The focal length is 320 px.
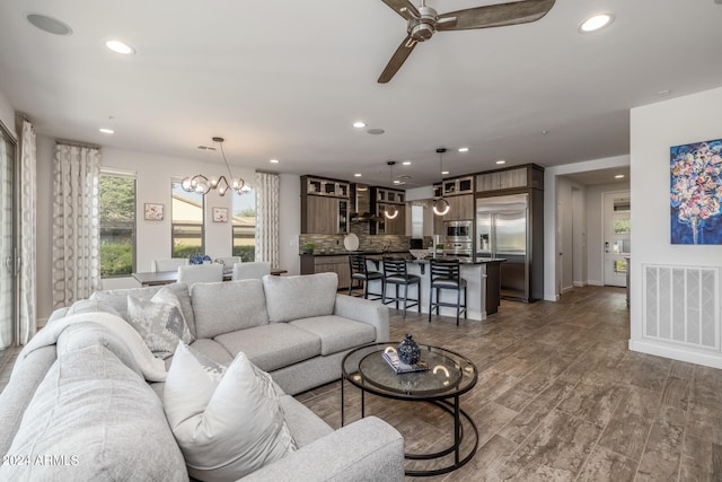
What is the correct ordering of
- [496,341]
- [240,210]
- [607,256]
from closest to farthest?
1. [496,341]
2. [240,210]
3. [607,256]

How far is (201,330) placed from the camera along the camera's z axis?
8.59ft

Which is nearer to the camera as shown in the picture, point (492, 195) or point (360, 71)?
point (360, 71)

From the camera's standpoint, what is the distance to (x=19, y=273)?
153 inches

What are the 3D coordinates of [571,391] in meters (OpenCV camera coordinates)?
(1.76, 1.25, 2.71)

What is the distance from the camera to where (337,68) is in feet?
9.09

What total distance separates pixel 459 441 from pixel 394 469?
126 cm

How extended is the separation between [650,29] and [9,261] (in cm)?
647

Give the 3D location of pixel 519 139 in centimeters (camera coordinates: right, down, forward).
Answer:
(234, -150, 479)

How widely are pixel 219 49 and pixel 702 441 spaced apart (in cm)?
427

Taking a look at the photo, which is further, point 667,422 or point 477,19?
point 667,422

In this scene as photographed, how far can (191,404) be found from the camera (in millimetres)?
1023

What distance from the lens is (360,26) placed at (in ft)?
7.30

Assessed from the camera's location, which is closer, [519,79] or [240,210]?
[519,79]

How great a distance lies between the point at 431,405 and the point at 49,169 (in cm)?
602

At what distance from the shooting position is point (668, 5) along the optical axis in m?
2.02

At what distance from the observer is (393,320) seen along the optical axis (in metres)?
4.98

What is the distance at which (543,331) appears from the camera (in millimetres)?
4406

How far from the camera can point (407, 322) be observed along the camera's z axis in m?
4.86

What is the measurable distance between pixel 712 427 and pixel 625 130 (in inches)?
145

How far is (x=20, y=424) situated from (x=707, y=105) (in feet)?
17.2

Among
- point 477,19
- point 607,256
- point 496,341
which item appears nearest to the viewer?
point 477,19

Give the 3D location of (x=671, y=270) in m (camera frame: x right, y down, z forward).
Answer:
(3.29, 0.31, 3.44)
